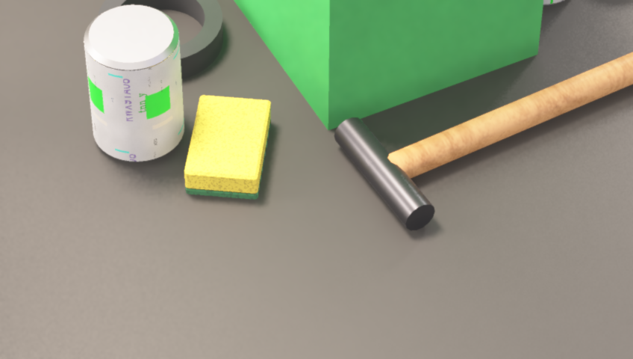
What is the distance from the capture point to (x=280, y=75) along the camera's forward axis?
1.786m

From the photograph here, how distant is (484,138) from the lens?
171.0cm

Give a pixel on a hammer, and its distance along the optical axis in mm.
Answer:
(467, 137), 1704 mm

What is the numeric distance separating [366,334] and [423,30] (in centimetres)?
26.9

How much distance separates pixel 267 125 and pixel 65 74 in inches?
7.43

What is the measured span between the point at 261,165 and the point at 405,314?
0.182m

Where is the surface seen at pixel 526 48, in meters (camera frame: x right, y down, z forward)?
(0.177, -0.110, 1.793)

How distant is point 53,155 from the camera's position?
67.75 inches

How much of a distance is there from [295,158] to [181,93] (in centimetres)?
10.7

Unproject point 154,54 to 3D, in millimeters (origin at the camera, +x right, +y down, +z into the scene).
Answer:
(-125, -96, 1642)

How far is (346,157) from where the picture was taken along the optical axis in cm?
172.0

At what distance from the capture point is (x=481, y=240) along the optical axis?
1659mm

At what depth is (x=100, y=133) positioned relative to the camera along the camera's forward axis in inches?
67.13

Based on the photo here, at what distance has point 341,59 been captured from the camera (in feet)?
5.547

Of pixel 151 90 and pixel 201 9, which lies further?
pixel 201 9

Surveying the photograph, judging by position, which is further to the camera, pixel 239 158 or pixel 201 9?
pixel 201 9

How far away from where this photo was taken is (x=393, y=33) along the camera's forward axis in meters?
1.699
